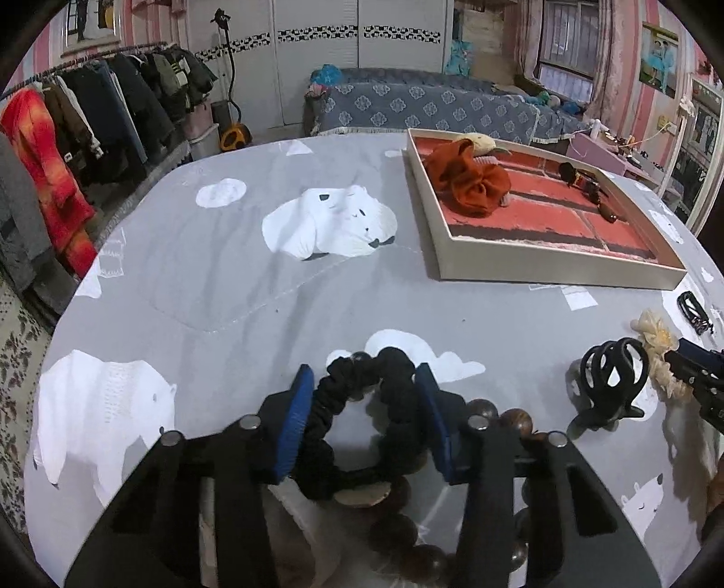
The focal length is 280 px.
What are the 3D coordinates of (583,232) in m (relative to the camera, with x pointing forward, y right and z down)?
(0.224, 0.237, -0.069)

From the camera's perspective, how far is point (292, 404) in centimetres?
8.7

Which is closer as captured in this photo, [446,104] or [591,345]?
[591,345]

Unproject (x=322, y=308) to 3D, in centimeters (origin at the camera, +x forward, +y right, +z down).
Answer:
(16.6, -2.4, 0.7)

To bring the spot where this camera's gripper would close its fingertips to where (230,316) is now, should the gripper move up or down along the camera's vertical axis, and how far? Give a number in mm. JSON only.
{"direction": "up", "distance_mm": 22}

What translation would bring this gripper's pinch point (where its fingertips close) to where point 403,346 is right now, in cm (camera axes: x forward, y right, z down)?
(1.9, 2.3, -0.8)

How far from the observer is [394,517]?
0.09 metres

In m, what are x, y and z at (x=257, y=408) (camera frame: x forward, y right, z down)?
(0.125, -0.052, 0.056)

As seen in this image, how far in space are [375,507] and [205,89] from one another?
8.467 ft

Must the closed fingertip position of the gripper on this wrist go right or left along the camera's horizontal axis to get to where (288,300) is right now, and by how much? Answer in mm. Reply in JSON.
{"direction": "left", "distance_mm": 46}

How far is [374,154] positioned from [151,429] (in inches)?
13.74

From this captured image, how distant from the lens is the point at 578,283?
0.18 meters

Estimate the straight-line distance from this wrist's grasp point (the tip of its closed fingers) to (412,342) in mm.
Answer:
36

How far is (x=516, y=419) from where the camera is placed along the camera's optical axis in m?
0.11

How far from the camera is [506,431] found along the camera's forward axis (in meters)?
0.07

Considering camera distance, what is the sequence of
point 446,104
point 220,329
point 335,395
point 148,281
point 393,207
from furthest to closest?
point 446,104 → point 393,207 → point 148,281 → point 220,329 → point 335,395

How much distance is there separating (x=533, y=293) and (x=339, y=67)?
11.143ft

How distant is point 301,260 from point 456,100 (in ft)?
4.95

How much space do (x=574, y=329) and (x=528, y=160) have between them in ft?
0.96

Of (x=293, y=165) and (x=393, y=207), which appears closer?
(x=393, y=207)

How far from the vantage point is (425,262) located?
0.629ft

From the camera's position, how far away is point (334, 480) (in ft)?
0.28

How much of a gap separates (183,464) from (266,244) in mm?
172

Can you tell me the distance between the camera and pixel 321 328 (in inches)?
6.16

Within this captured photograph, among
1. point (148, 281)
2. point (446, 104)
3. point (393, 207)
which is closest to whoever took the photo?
point (148, 281)

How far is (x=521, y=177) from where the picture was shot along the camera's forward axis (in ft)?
0.97

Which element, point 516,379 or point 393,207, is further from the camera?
point 393,207
